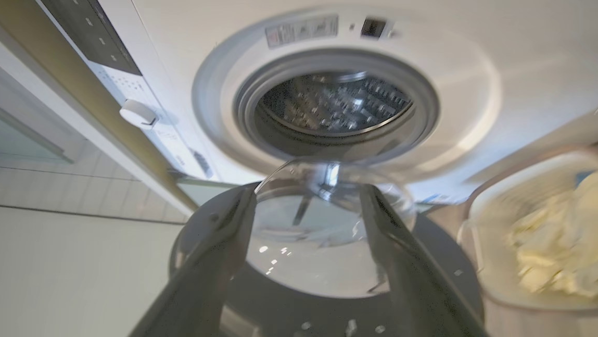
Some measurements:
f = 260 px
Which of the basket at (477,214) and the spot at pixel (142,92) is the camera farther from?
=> the basket at (477,214)
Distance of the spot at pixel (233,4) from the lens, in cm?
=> 23.6 cm
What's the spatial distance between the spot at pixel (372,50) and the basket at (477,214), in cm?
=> 45.2 cm
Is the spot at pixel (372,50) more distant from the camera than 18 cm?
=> yes
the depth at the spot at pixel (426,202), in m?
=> 0.702 m
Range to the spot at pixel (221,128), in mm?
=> 443 mm
